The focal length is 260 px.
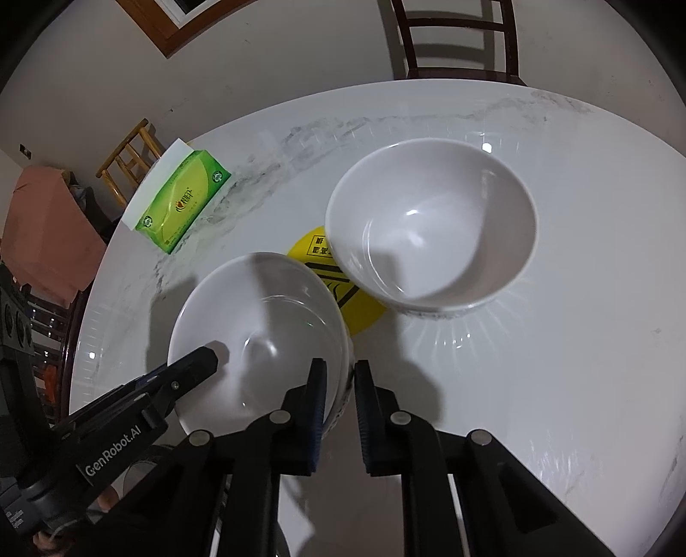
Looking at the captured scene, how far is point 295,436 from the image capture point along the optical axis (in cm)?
7.2

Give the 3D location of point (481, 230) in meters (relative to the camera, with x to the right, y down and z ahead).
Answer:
(0.101, -0.047, 0.162)

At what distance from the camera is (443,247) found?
0.177 m

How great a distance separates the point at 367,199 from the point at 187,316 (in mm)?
136

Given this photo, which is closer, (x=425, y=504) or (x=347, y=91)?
(x=425, y=504)

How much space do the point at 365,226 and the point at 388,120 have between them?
186 millimetres

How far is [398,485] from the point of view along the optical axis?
130mm

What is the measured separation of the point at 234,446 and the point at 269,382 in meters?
0.102

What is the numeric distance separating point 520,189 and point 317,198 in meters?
0.175

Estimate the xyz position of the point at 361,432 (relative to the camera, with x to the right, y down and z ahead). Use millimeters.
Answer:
(8, 45, 79)

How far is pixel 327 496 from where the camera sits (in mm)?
140

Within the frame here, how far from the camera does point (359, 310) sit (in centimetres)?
18.1

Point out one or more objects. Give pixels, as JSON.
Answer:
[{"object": "round yellow sticker", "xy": [335, 287]}]

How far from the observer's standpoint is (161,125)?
87.5 cm

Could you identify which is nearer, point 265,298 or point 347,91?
point 265,298

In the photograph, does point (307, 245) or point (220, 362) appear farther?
point (307, 245)

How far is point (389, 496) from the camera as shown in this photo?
12.9 cm

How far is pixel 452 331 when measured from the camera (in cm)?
15.5
